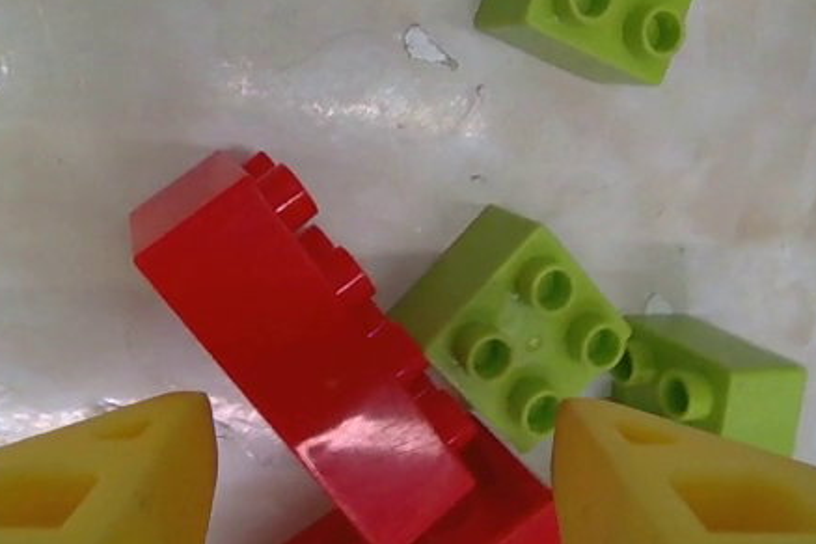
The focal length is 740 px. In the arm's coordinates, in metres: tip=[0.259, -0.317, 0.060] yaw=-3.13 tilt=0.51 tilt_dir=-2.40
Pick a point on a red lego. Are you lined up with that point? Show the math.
Red lego: pixel (272, 299)
Where the gripper would land: (346, 386)
Offset right in the picture ≈ -0.011 m
Offset up in the picture ≈ 0.014 m
Picture right, in the arm's axes = (cos(yaw), sin(yaw)) = (cos(-3.13), sin(-3.13)) = (-1.000, -0.012)
Picture up, in the arm's axes = (-sin(yaw), cos(yaw)) = (0.012, -1.000)
Move = offset right × picture right + offset up × picture up = -0.011 × (-1.000, -0.012) + 0.014 × (0.012, -1.000) = (0.011, -0.014) m
Target = tip + move = (0.259, -0.317) + (0.011, -0.014) = (0.270, -0.331) m
Length of the move = √(0.011² + (-0.014)²) = 0.018 m
Lined up (within 0.02 m)? 0.018 < 0.02, so yes
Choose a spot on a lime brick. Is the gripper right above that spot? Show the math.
Lime brick: pixel (505, 315)
Where the gripper would land: (346, 386)
Offset right in the picture ≈ 0.034 m
Offset up in the picture ≈ 0.003 m
Picture right, in the arm's axes = (cos(yaw), sin(yaw)) = (cos(-3.13), sin(-3.13)) = (-1.000, -0.012)
Picture up, in the arm's axes = (-sin(yaw), cos(yaw)) = (0.012, -1.000)
Move = offset right × picture right + offset up × picture up = 0.034 × (-1.000, -0.012) + 0.003 × (0.012, -1.000) = (-0.034, -0.003) m
Target = tip + move = (0.259, -0.317) + (-0.034, -0.003) = (0.225, -0.320) m
Length of the move = √((-0.034)² + (-0.003)²) = 0.034 m
Lined up (within 0.02 m)? 0.034 ≥ 0.02, so no
